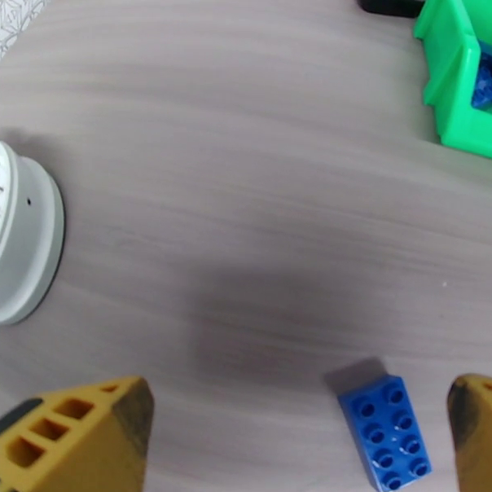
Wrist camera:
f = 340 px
Suppose the photo is turned upside down. Does the blue lego near (x=378, y=410) end up nearer the top than the white alarm clock?
yes
Of left or right, which half of the picture lacks the blue lego near (x=378, y=410)?
left
Cropping away the upper part of the picture bit by bit, which of the white alarm clock or the blue lego near (x=378, y=410) is the last to remain?
the blue lego
If the robot exchanged the positions of the blue lego near (x=378, y=410) and the white alarm clock, would the white alarm clock appear on the left or right of the blue lego near (x=378, y=410)?
right
If the white alarm clock were pushed a little toward the left edge of the frame, would it get farther from the centre?
yes
